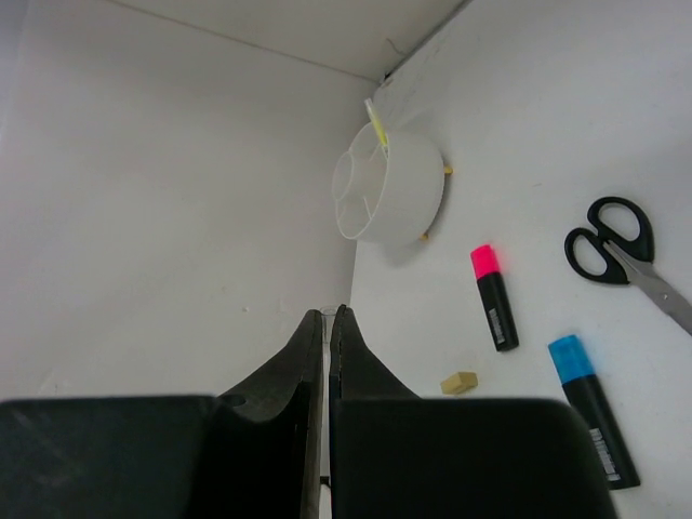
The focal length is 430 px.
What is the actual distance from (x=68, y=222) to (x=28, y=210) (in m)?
0.053

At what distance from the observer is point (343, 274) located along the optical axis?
76.9cm

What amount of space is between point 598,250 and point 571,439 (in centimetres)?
33.5

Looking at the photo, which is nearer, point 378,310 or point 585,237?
point 585,237

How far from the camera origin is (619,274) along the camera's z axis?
302 mm

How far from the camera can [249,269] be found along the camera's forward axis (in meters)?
0.712

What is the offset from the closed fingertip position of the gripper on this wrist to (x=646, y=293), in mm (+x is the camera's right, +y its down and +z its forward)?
(206, 2, 135)

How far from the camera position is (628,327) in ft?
0.968

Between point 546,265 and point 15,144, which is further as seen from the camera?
point 15,144

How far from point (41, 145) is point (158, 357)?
0.355 meters

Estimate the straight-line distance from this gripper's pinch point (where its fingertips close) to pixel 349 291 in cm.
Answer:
62.3

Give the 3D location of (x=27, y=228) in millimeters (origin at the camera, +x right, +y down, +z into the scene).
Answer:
(-459, -48, 605)

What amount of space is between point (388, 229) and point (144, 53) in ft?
1.652

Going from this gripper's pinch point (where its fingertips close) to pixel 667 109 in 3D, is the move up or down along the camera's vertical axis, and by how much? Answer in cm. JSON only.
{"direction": "up", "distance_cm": 12.6}

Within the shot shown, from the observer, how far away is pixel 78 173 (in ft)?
2.069

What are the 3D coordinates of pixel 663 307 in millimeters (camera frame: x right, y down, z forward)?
(204, 29, 273)

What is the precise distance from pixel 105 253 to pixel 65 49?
314 mm

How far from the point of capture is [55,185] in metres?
0.619

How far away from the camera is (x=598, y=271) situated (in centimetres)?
32.2

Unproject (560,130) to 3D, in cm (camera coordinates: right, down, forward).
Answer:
(18.9, -11.8, 37.7)

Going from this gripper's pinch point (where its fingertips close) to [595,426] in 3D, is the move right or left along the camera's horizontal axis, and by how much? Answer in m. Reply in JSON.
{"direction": "right", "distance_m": 0.176}

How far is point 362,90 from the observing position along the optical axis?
2.644 feet

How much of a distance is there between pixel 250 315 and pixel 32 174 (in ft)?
1.236

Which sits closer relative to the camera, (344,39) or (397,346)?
(397,346)

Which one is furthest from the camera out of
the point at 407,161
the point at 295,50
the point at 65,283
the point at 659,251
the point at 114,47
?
the point at 295,50

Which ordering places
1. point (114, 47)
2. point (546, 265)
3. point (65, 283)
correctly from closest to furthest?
point (546, 265) < point (65, 283) < point (114, 47)

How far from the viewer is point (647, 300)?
0.942ft
